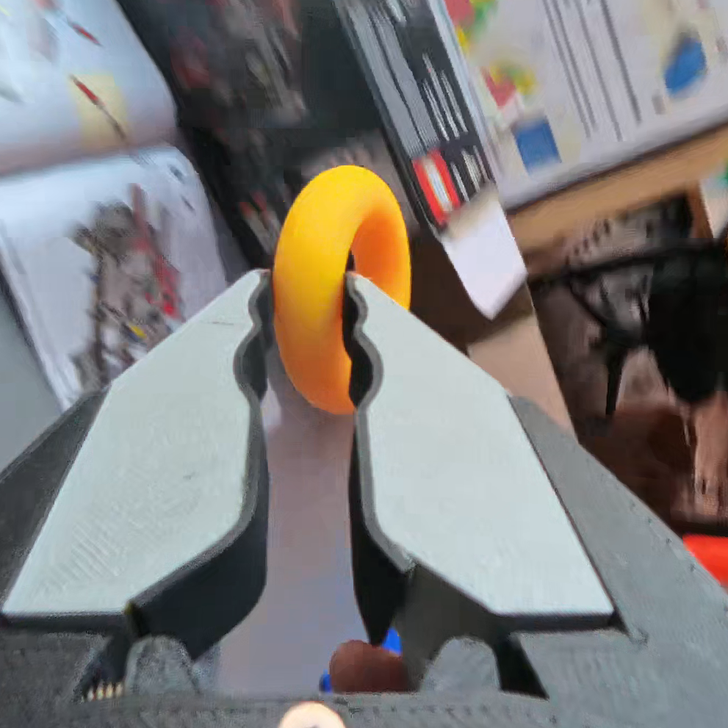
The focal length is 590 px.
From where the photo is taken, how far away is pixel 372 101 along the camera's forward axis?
283 mm

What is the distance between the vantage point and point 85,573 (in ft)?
0.22

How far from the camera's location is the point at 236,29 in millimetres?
300

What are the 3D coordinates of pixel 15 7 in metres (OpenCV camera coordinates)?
(-0.180, -0.184, 0.279)

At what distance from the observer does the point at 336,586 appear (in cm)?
41.9

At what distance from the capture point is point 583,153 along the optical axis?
0.41 m

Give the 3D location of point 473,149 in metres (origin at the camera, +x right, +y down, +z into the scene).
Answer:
(0.062, -0.128, 0.351)

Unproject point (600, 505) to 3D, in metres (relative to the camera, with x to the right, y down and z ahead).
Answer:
(0.030, 0.018, 0.081)

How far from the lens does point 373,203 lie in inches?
6.04

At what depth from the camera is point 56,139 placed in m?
0.28

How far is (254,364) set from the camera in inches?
4.33

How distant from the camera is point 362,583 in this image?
80 millimetres
